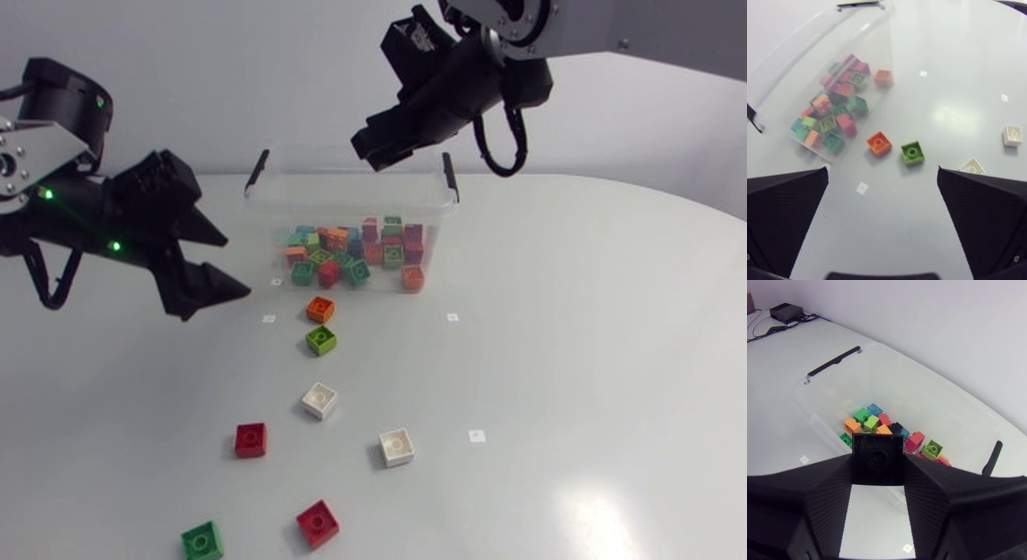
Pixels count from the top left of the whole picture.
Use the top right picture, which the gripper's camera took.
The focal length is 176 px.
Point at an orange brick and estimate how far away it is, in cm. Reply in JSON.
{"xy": [878, 143], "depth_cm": 30.4}
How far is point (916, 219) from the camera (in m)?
0.236
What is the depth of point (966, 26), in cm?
47.8
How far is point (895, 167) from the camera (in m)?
0.289
